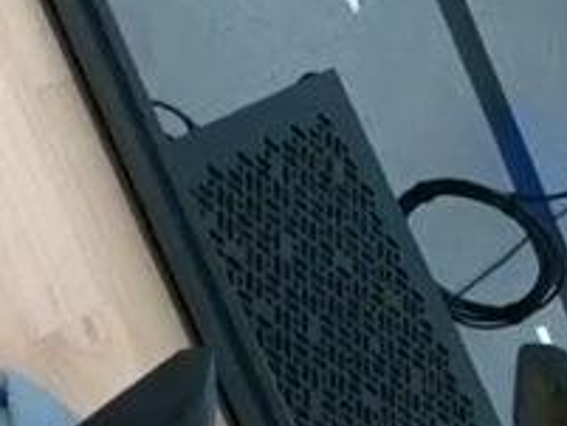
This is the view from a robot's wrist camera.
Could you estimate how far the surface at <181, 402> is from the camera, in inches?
3 in
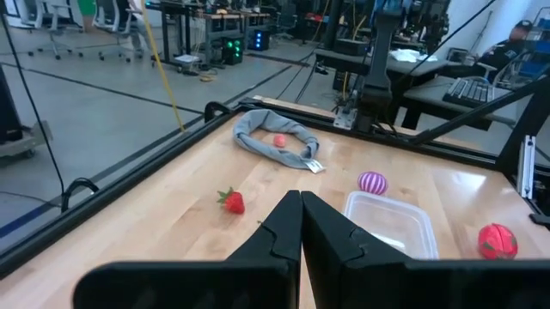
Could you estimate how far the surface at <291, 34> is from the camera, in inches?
228 in
